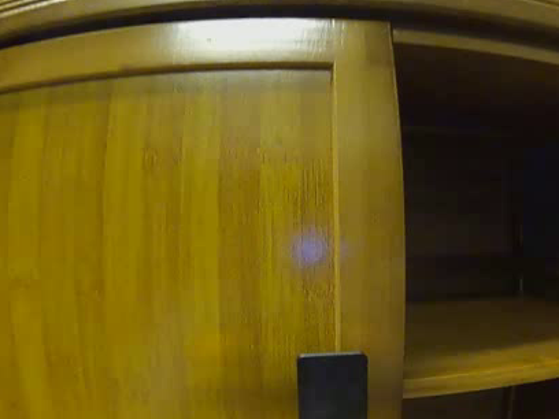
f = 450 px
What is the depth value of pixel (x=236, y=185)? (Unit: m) 0.198 metres.
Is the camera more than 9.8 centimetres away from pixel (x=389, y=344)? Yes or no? Yes
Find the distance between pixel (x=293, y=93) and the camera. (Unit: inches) Roughly 8.0 inches.
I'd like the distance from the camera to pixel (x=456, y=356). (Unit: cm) Roughly 24.1 centimetres.
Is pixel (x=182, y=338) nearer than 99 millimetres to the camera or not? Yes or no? No
